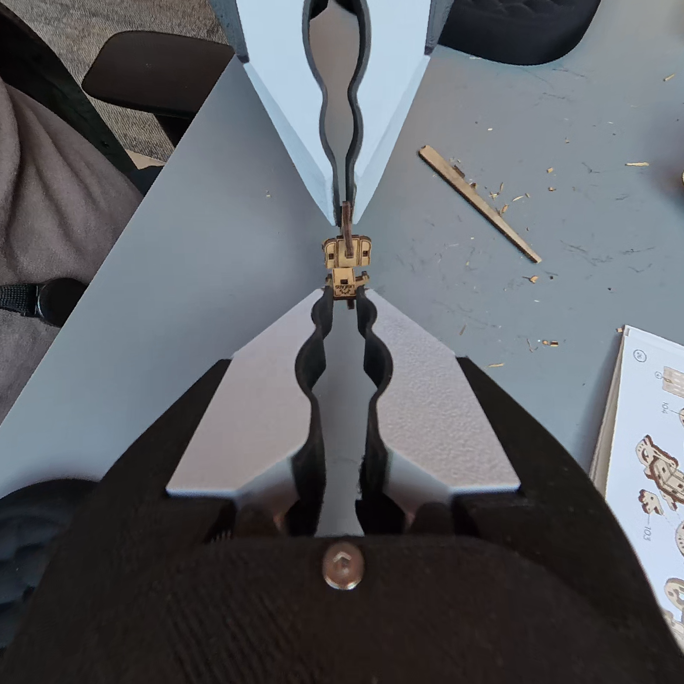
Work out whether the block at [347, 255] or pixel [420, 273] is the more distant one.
Farther: pixel [420, 273]

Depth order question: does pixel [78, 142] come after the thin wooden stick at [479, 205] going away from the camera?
Yes.

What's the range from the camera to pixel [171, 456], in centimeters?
That's 7.2 cm.

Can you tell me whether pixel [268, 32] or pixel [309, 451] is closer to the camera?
That's pixel [309, 451].

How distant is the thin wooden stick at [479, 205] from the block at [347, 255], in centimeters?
Somewhere around 9.9 cm.

